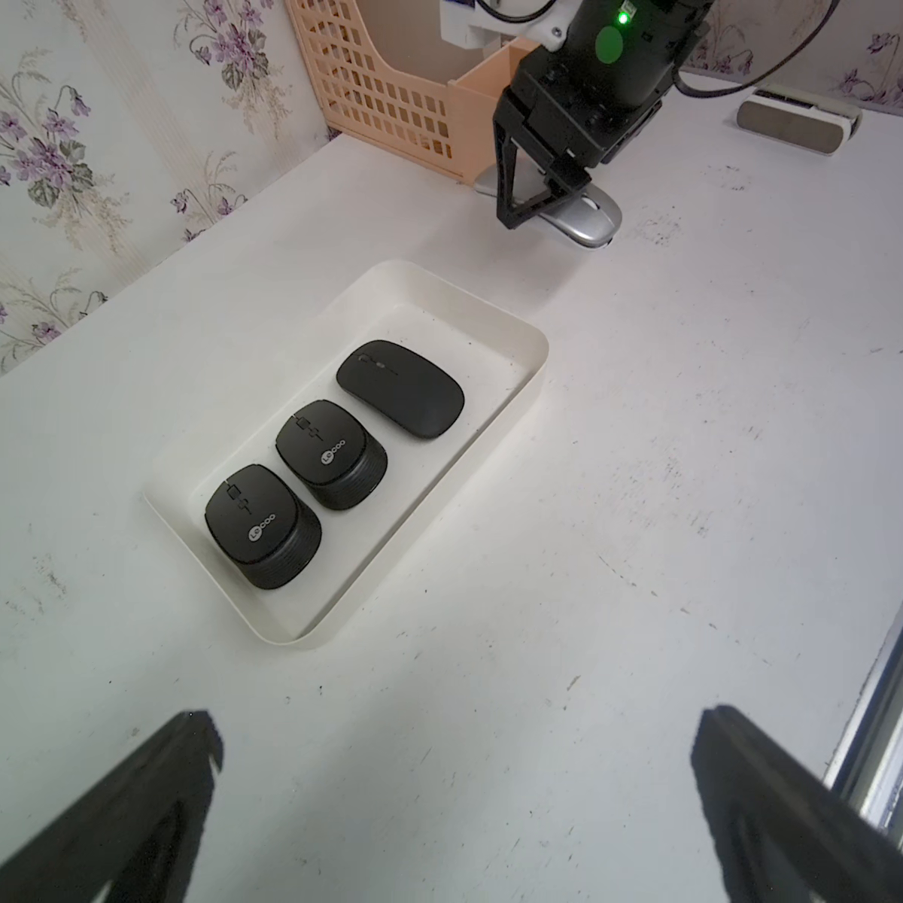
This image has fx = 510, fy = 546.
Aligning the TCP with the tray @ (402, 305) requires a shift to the left.
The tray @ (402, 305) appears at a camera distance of 46.7 centimeters.
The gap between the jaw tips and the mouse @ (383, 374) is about 32.7 centimeters.
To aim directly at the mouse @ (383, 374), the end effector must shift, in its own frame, down.
